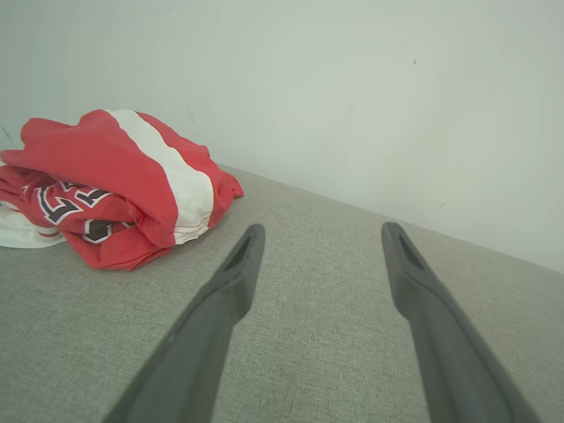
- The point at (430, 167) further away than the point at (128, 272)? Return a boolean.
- true
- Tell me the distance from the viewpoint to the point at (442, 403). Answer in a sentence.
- The point at (442, 403) has a depth from the camera of 5.6 cm.
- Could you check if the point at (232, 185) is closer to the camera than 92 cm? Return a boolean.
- true
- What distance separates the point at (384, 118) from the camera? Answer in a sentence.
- The range from the camera to the point at (384, 118) is 54.9 cm.
